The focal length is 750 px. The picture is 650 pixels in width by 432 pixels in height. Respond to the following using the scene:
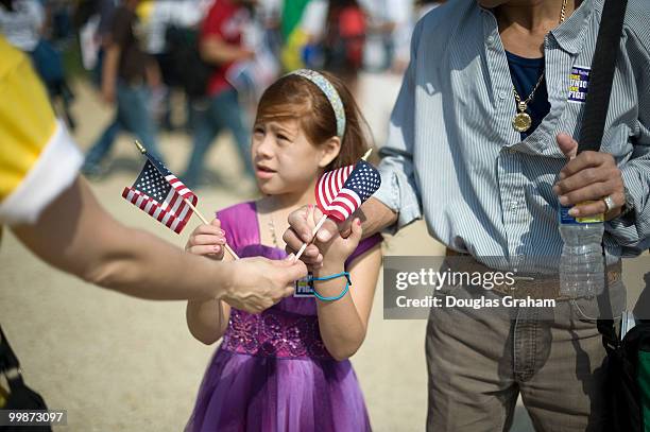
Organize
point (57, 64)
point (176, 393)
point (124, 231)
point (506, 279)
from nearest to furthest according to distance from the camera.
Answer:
point (124, 231)
point (506, 279)
point (176, 393)
point (57, 64)

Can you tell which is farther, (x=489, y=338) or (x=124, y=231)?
(x=489, y=338)

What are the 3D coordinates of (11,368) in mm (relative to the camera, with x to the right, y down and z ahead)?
(-776, 378, 1851)

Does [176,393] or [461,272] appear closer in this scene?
[461,272]

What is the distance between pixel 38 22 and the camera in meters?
9.80

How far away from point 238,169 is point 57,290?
183 inches

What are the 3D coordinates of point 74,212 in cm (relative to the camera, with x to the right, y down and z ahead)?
(-53, -1, 158)

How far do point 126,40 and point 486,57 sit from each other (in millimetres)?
7417

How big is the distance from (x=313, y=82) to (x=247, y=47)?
20.5 feet

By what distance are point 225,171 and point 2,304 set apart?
5005 mm

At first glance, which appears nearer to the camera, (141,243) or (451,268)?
(141,243)

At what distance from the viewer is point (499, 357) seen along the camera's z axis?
98.4 inches

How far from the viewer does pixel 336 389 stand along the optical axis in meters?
2.75

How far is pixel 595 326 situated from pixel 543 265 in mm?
272

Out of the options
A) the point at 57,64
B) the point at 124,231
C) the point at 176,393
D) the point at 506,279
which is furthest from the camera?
the point at 57,64

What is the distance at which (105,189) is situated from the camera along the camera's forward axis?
921 centimetres

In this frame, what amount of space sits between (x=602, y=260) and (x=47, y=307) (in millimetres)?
4641

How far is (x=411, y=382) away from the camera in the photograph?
4.79 meters

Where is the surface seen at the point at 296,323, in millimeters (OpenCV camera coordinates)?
(-102, 387, 2701)

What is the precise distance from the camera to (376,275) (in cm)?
272

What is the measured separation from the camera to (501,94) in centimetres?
239

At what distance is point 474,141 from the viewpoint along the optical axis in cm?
246

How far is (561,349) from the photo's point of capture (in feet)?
7.98
